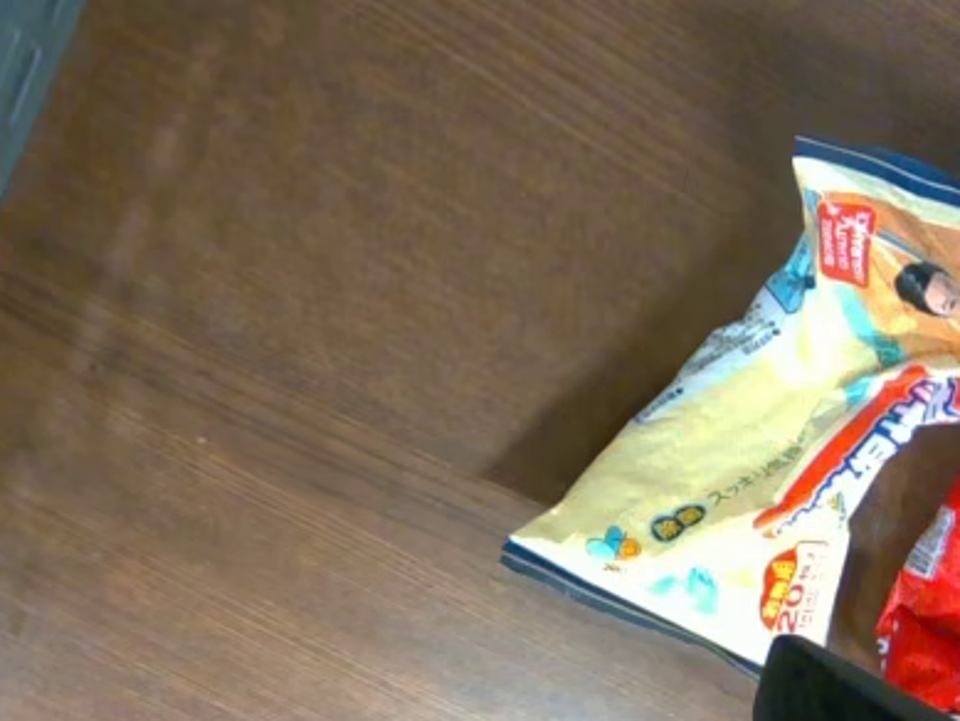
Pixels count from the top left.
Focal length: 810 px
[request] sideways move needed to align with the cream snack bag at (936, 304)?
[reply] Right: 6.6 inches
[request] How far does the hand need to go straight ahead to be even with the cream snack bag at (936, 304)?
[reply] 6.1 inches
